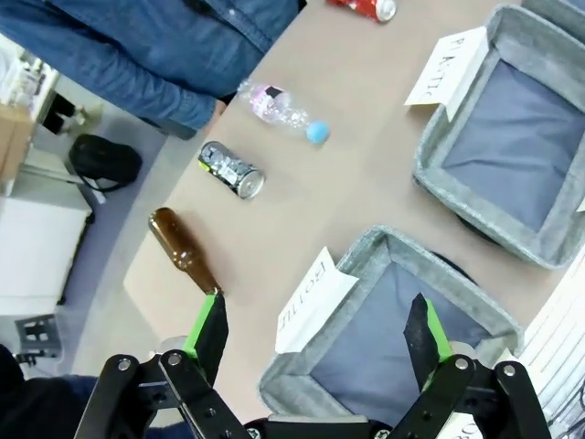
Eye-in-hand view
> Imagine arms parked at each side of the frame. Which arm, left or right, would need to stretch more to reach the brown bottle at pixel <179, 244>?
right
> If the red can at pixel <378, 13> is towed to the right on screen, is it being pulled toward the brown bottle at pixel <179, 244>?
no
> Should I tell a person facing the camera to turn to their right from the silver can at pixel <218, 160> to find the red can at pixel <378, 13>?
no
